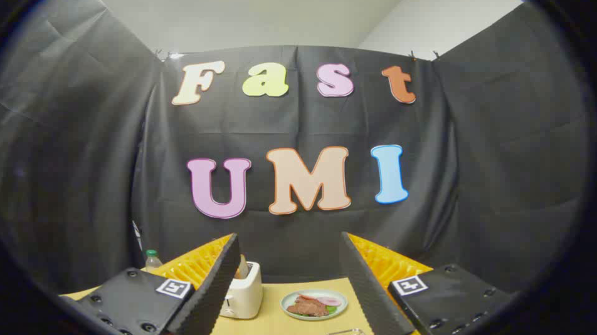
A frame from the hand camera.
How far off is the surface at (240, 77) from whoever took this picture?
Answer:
36.3 inches
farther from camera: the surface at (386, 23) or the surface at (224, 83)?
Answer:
the surface at (386, 23)
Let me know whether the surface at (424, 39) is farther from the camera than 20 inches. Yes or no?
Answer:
yes
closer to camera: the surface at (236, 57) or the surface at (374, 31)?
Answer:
the surface at (236, 57)
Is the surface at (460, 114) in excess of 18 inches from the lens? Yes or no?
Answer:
yes
